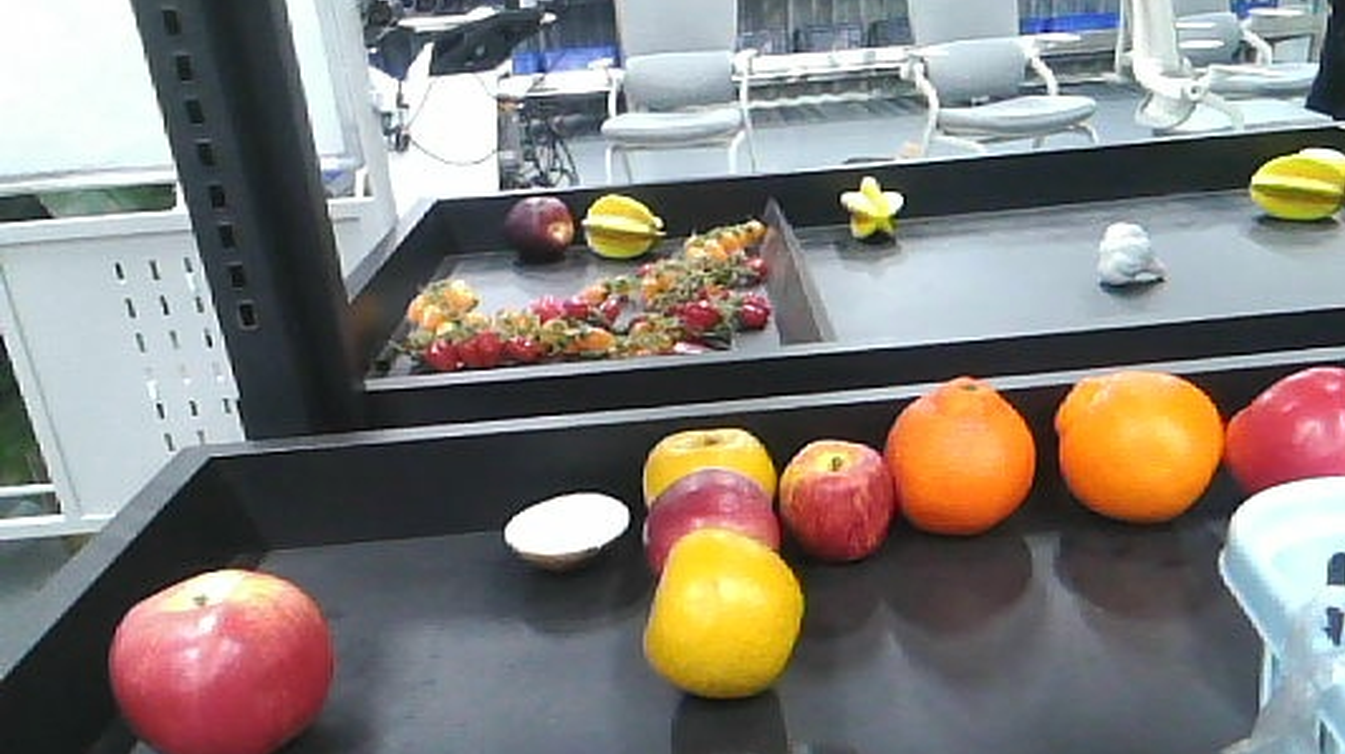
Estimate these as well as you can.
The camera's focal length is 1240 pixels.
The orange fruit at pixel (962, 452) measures 8.8cm across.
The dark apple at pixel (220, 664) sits 54.6cm from the camera.
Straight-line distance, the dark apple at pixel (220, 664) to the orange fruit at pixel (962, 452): 40.9cm.
